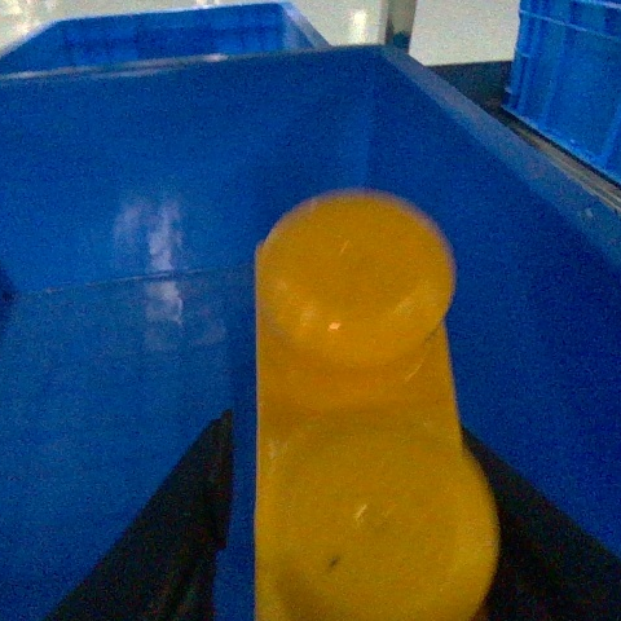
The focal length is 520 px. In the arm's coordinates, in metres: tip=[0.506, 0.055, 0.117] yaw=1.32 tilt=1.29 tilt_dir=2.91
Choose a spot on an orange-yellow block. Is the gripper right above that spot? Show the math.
Orange-yellow block: pixel (355, 427)
Going straight down, the gripper lands at: (326, 439)
Gap right in the image: about 0.003 m
Gap up in the image: about -0.013 m (measured parallel to the ground, though from here the point appears above the landing spot)
Image right, in the arm's axes = (cos(yaw), sin(yaw)) = (cos(1.32), sin(1.32)) = (0.248, 0.969)
Image up, in the arm's axes = (-sin(yaw), cos(yaw)) = (-0.969, 0.248)
Move = gap right * image right + gap up * image up = 0.003 * (0.248, 0.969) + (-0.013) * (-0.969, 0.248) = (0.013, 0.000) m
Target = tip + move = (0.506, 0.055) + (0.013, 0.000) = (0.519, 0.055) m
Length of the move = sqrt(0.013^2 + 0.000^2) = 0.013 m
Lined up (within 0.02 m)? 0.013 < 0.02, so yes
